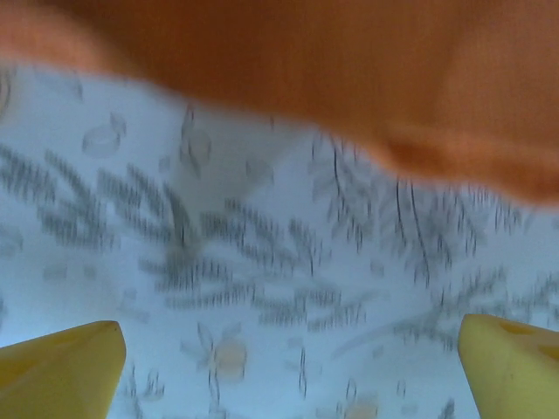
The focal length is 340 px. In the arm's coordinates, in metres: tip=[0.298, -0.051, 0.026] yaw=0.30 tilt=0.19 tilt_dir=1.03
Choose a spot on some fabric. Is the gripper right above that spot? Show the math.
Fabric: pixel (280, 279)
Spot straight below the gripper: (282, 307)
Gap right in the picture ≈ -0.001 m
Gap up in the picture ≈ 0.010 m
Picture right, in the arm's axes = (cos(yaw), sin(yaw)) = (cos(0.30), sin(0.30)) = (0.955, 0.296)
Picture up, in the arm's axes = (-sin(yaw), cos(yaw)) = (-0.296, 0.955)
Move = gap right · picture right + gap up · picture up = -0.001 · (0.955, 0.296) + 0.010 · (-0.296, 0.955) = (-0.004, 0.009) m
Goal = tip + move = (0.298, -0.051) + (-0.004, 0.009) = (0.294, -0.042) m
Length of the move = √((-0.004)² + 0.009²) = 0.010 m
Lined up (within 0.02 m)? 0.010 < 0.02, so yes
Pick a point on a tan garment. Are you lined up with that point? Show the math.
Tan garment: pixel (443, 86)
Spot straight below the gripper: (282, 307)
Gap right in the picture ≈ 0.043 m
Gap up in the picture ≈ 0.064 m
Picture right, in the arm's axes = (cos(yaw), sin(yaw)) = (cos(0.30), sin(0.30)) = (0.955, 0.296)
Picture up, in the arm's axes = (-sin(yaw), cos(yaw)) = (-0.296, 0.955)
Move = gap right · picture right + gap up · picture up = 0.043 · (0.955, 0.296) + 0.064 · (-0.296, 0.955) = (0.022, 0.074) m
Goal = tip + move = (0.298, -0.051) + (0.022, 0.074) = (0.320, 0.023) m
Length of the move = √(0.022² + 0.074²) = 0.077 m
Lined up (within 0.02 m)? 0.077 ≥ 0.02, so no
